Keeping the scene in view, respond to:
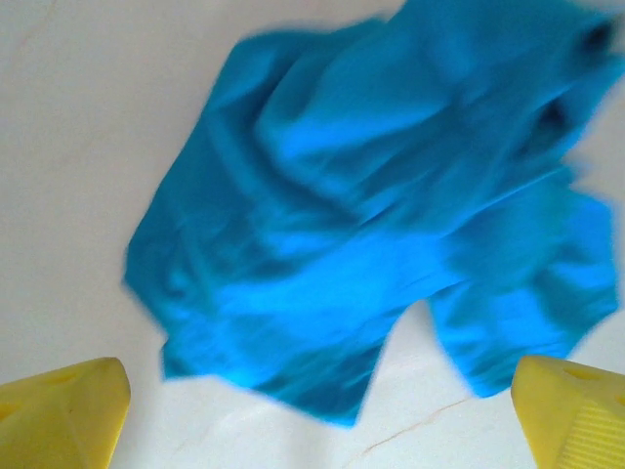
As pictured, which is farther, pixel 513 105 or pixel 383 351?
pixel 383 351

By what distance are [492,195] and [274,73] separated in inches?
4.20

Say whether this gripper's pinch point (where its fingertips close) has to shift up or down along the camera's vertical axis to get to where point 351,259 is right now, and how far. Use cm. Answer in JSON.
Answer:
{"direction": "up", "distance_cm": 2.4}

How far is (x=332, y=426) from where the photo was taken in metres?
0.254

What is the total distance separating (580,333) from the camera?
0.254 m

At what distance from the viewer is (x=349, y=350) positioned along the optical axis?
25.1cm

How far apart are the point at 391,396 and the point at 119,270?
195mm

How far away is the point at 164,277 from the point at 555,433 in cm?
20.8

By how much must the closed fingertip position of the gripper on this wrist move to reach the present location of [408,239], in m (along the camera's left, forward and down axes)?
(-0.036, 0.057, -0.033)

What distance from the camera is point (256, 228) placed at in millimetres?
178

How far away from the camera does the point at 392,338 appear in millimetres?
257

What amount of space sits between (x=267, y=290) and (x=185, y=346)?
85mm

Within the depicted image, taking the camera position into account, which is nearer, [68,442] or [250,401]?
[68,442]

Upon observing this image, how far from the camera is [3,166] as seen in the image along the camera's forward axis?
0.759 feet

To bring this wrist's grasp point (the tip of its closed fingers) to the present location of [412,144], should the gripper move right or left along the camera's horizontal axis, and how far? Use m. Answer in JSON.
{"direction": "right", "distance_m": 0.035}

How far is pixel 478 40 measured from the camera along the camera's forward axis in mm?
128

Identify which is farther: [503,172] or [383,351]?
[383,351]

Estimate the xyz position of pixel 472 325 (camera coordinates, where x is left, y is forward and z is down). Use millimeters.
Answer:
(-99, 238, 57)

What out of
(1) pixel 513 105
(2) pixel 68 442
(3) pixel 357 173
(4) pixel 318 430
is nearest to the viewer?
(2) pixel 68 442

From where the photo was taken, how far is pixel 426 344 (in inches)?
10.21

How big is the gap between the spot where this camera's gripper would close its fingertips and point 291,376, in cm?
16.5

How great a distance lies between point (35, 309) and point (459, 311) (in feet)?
0.854

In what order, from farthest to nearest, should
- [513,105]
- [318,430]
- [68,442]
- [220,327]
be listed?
[318,430] → [220,327] → [513,105] → [68,442]

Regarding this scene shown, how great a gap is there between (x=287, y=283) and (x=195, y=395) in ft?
0.390

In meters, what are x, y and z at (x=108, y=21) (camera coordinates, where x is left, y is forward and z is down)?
(0.127, 0.236, -0.132)

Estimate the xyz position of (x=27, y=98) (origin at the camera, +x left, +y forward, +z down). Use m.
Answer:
(0.174, 0.232, -0.083)

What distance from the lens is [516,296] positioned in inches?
9.14
